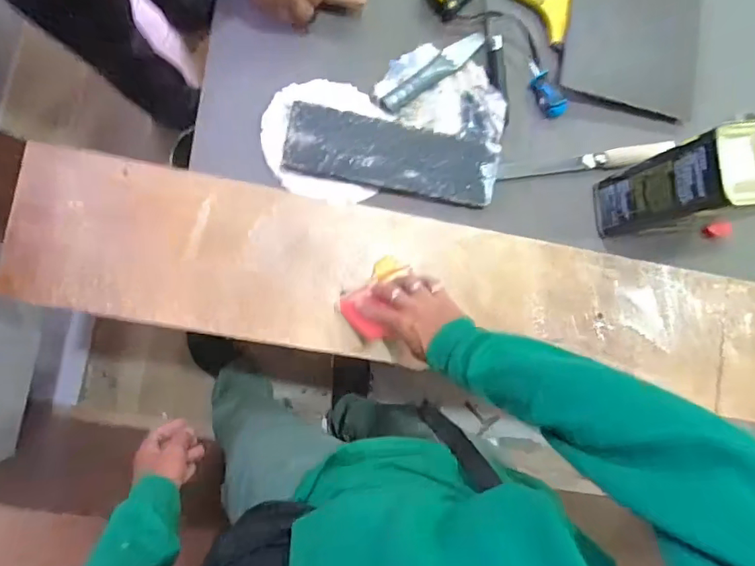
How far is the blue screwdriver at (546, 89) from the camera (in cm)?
76.7
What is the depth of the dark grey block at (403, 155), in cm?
72.6
